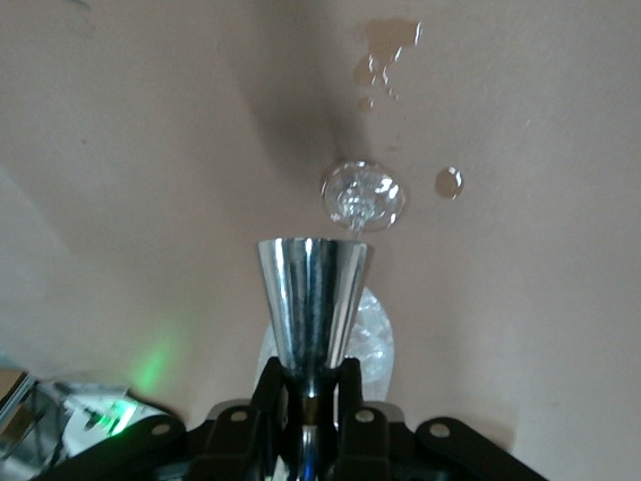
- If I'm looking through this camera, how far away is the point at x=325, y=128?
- 12.5in.
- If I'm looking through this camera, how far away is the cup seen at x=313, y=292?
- 5.3in.
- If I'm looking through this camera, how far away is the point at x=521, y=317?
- 16.5in.
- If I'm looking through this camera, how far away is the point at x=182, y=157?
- 14.4in.
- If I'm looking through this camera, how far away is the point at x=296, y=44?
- 11.0in.
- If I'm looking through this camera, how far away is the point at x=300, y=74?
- 11.5in.
